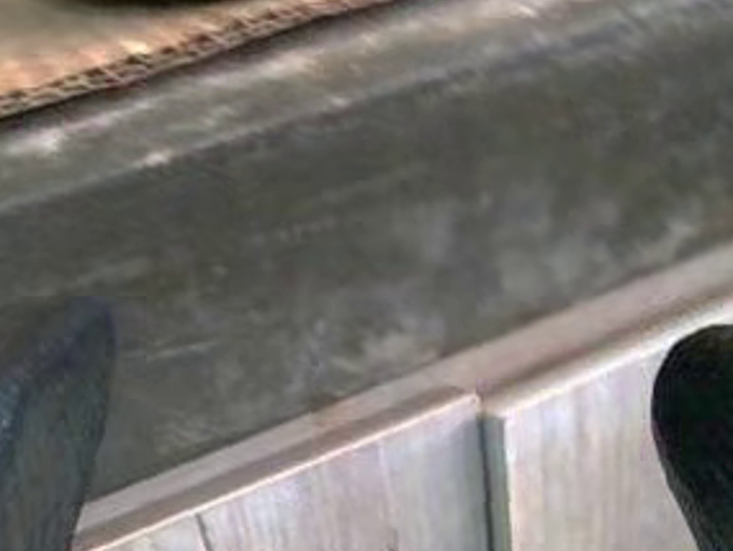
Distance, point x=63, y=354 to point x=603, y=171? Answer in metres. Somewhere around 0.189 m.
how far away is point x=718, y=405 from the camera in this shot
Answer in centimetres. It's 9.3 cm away.
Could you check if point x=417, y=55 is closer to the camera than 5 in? no
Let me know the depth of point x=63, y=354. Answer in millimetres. 82 mm from the camera.
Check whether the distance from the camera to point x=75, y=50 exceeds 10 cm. yes
